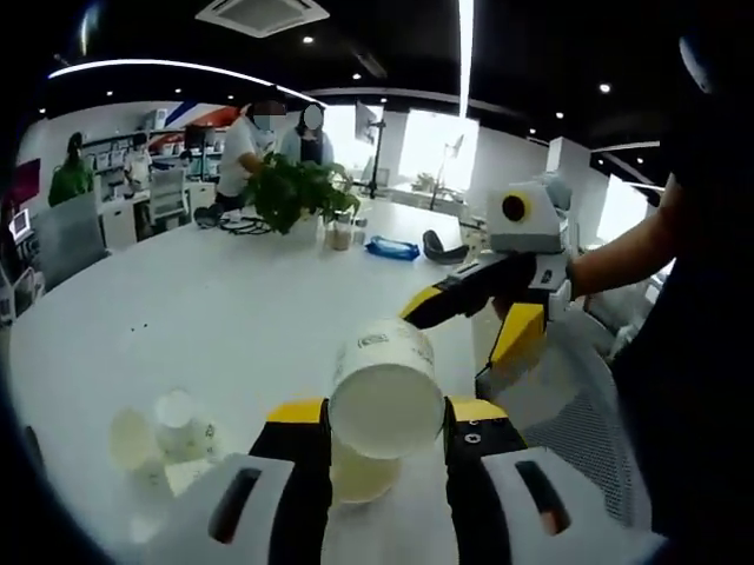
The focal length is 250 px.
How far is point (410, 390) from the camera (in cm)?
9.7
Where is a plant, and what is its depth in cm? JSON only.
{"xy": [286, 193], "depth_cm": 63.7}
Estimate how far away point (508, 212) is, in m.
0.198
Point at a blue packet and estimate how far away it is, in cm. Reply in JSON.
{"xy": [385, 247], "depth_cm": 81.6}
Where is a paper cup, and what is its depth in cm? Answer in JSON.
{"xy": [385, 406], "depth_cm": 9.7}
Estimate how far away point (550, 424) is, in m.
0.229
